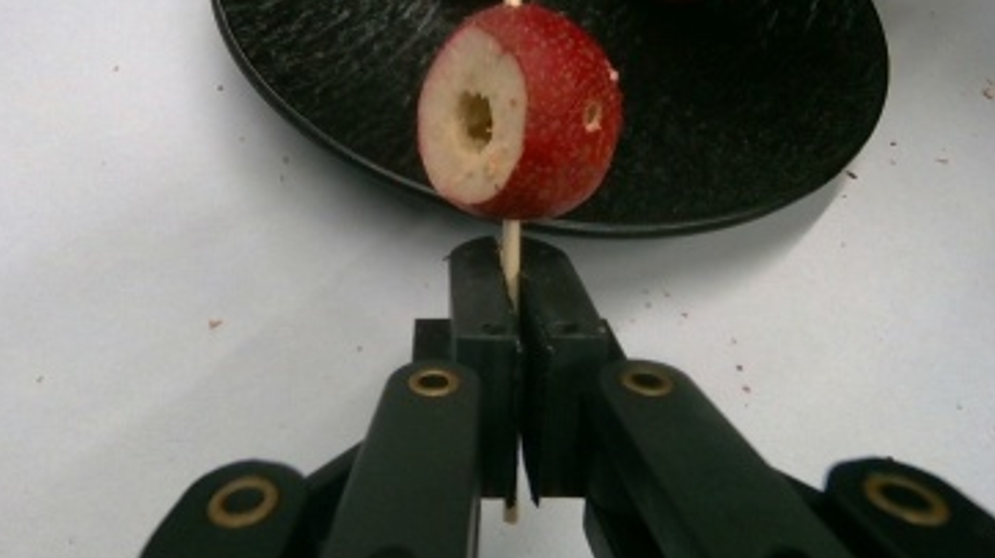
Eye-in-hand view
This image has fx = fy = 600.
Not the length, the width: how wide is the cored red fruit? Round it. 3 cm.
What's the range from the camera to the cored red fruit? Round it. 7 cm.
